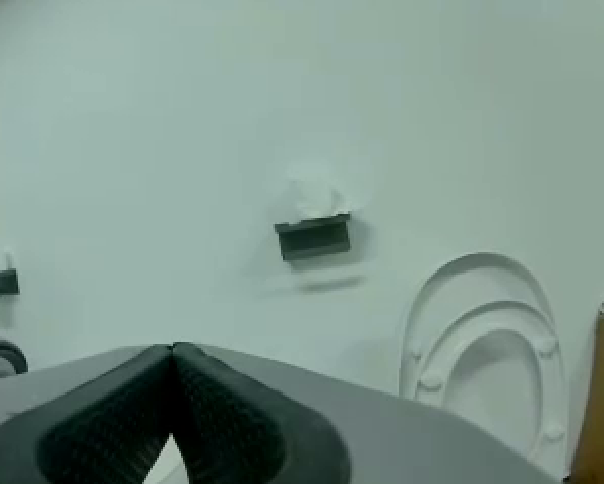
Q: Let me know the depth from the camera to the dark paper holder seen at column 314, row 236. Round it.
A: 75 cm
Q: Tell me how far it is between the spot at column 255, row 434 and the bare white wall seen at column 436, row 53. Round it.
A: 95 cm
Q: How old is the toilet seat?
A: The photo can't show how old the toilet seat is.
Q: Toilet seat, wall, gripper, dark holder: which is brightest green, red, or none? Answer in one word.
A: None
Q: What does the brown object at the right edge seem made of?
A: Possibly cardboard or wood
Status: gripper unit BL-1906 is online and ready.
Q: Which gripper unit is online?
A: The gripper unit online is BL-1906.
